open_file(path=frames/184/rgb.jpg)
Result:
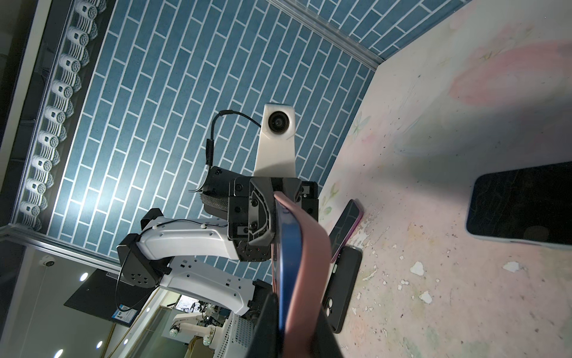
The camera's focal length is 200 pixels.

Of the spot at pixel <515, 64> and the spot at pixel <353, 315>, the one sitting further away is the spot at pixel <353, 315>.
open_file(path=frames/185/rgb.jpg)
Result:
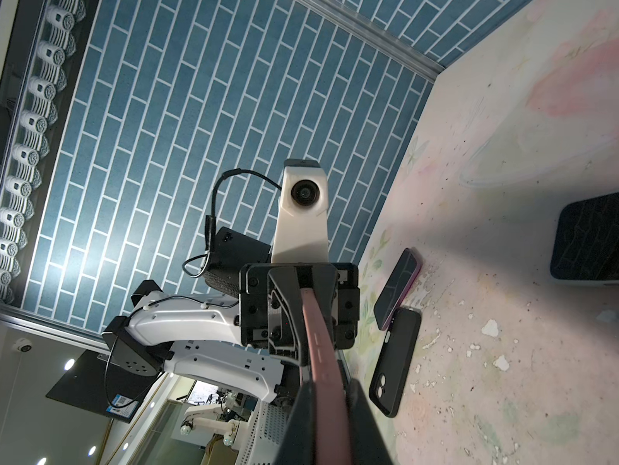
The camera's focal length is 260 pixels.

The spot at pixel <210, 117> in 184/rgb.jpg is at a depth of 701 millimetres.
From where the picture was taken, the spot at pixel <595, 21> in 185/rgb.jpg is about 286 millimetres away.
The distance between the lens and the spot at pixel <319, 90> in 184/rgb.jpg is 739 millimetres.
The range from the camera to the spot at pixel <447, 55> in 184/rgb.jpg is 393 millimetres.
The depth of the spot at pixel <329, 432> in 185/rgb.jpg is 62 millimetres.
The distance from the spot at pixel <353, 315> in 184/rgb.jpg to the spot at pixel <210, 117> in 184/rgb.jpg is 681 millimetres.
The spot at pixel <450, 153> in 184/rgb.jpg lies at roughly 302 millimetres from the camera.
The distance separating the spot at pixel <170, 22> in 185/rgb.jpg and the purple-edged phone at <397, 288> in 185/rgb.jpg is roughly 798 millimetres.
